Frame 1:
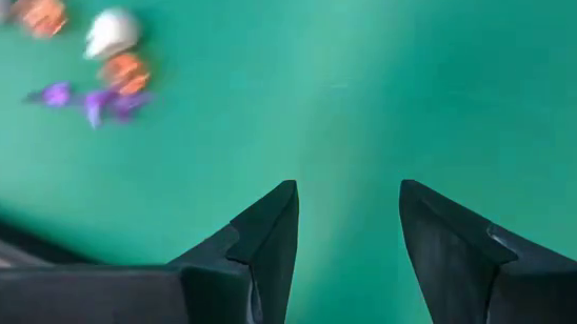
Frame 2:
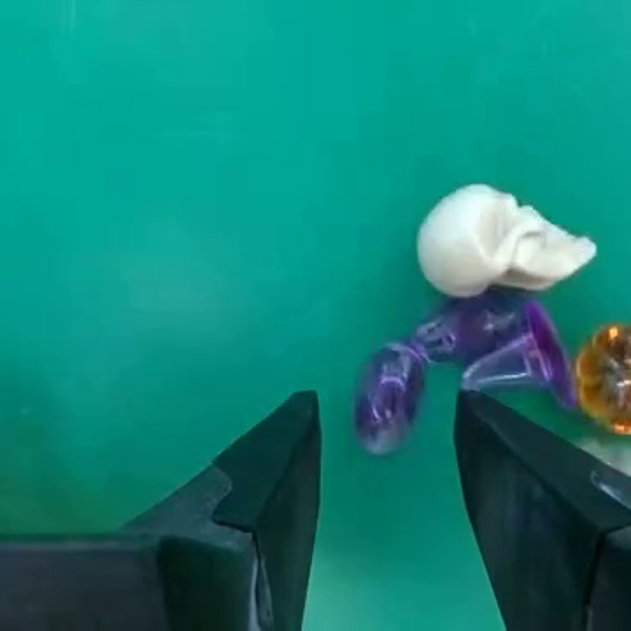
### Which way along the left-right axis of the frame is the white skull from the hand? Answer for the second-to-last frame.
left

